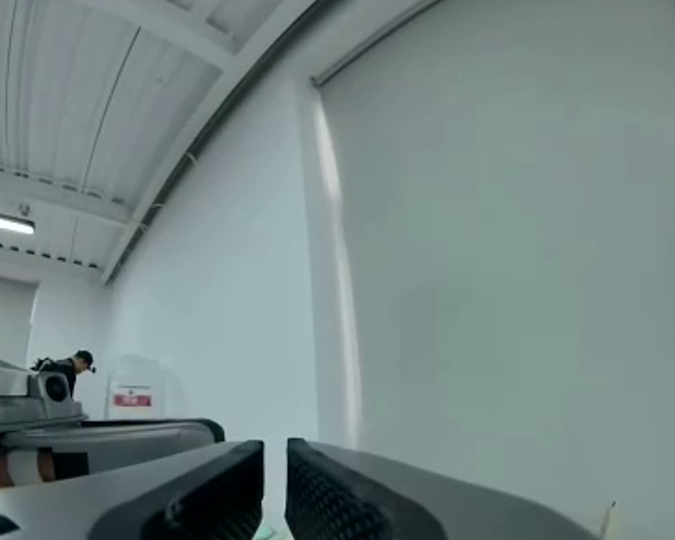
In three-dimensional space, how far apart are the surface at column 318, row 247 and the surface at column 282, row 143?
approximately 49.2 cm
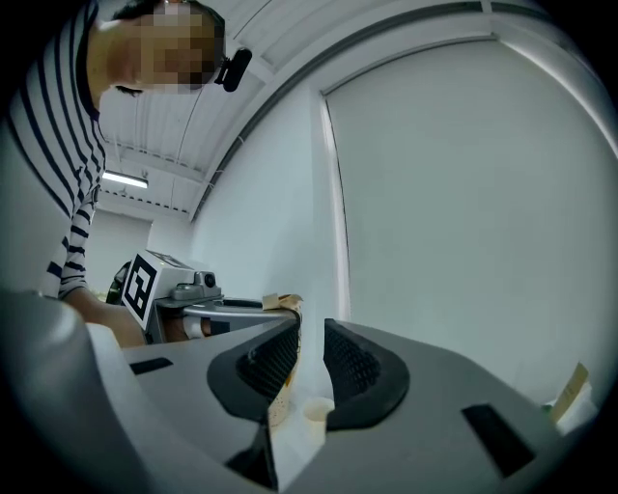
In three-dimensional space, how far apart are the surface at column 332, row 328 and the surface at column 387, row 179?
approximately 53.6 cm
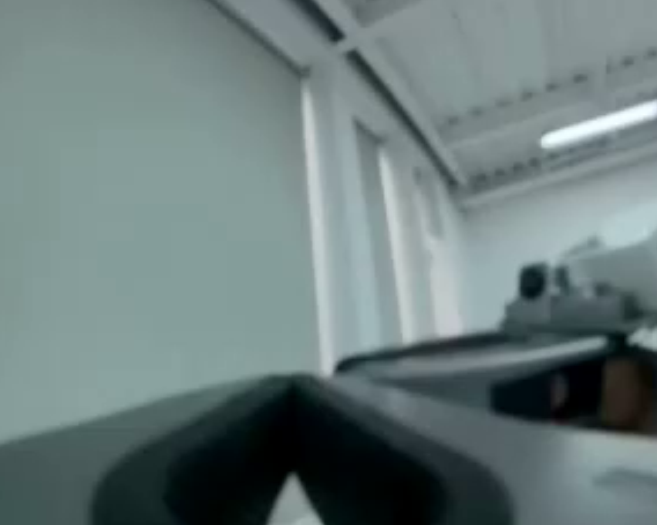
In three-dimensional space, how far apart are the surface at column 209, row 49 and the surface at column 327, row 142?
approximately 69.6 cm
